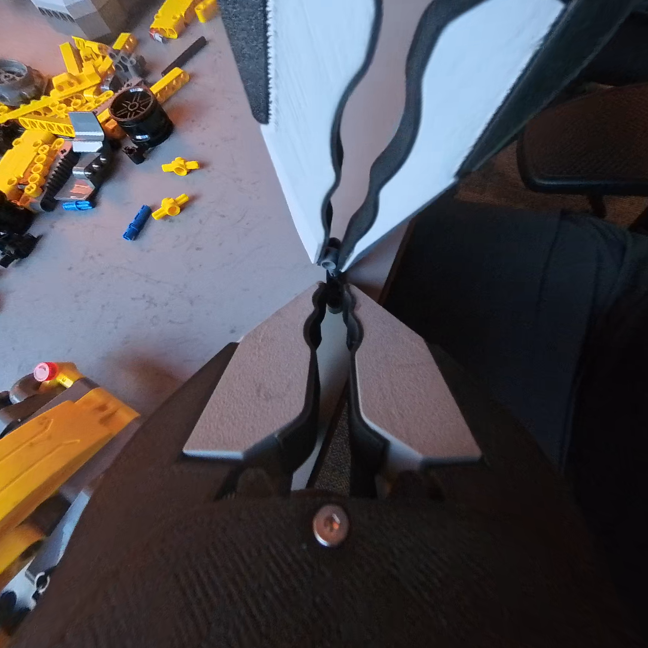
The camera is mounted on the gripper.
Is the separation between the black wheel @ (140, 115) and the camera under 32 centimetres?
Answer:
yep
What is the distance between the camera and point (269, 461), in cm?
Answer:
6.8 centimetres
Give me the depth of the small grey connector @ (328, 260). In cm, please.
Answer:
13.8 centimetres
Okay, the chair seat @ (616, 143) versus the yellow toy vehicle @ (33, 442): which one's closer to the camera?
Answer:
the yellow toy vehicle
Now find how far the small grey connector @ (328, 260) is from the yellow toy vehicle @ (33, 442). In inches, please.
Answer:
4.9 inches
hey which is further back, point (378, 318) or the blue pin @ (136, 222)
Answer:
the blue pin @ (136, 222)
